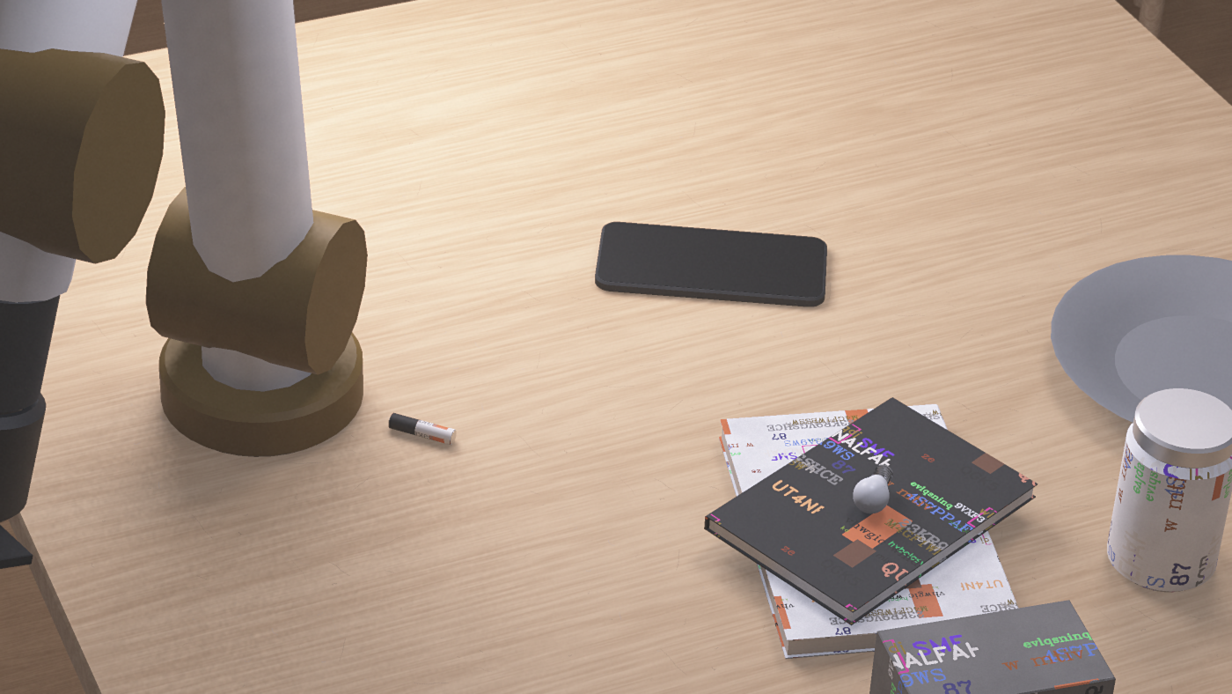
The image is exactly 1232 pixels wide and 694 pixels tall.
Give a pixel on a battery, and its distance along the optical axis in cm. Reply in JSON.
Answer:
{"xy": [422, 429], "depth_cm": 198.1}

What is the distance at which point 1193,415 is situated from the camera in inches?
72.86

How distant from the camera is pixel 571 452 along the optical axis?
1.98 m

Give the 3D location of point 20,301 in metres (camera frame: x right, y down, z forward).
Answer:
(-0.292, -0.022, 1.502)

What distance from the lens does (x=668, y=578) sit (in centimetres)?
188.6

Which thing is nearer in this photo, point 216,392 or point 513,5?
point 216,392

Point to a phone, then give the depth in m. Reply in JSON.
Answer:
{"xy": [712, 264], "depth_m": 2.142}

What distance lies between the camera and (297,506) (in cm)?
192.7

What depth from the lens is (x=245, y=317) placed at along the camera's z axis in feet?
6.27

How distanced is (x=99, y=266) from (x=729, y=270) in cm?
43.9

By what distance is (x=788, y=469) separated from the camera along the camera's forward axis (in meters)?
1.93

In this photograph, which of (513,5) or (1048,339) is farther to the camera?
(513,5)

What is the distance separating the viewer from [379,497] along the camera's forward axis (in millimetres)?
1938

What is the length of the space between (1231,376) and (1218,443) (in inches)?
9.76

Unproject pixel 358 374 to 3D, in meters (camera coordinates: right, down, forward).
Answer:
(-0.167, 0.018, 1.987)

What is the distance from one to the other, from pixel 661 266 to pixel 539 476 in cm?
24.0

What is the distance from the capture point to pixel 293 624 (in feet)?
6.03

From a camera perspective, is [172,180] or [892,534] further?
[172,180]

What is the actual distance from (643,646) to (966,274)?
0.46 m
